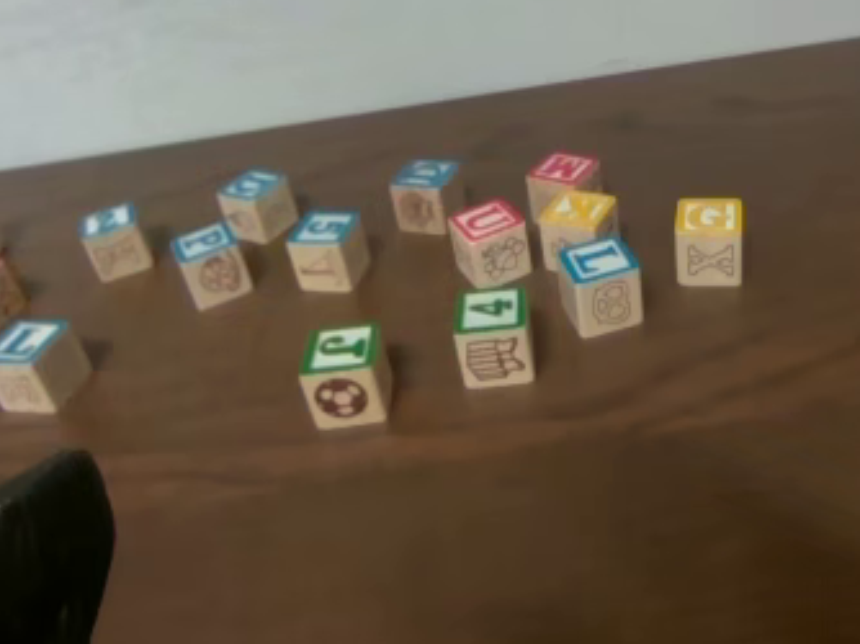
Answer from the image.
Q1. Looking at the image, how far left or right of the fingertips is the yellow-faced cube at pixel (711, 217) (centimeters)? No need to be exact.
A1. right: 9 cm

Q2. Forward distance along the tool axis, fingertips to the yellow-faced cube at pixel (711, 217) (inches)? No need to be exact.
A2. 11 in

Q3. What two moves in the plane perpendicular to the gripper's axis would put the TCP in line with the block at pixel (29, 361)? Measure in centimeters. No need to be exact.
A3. left: 21 cm, down: 14 cm

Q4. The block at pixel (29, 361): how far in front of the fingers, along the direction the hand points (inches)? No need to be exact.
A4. 9 in

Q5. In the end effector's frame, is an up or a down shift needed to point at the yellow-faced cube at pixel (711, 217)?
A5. down

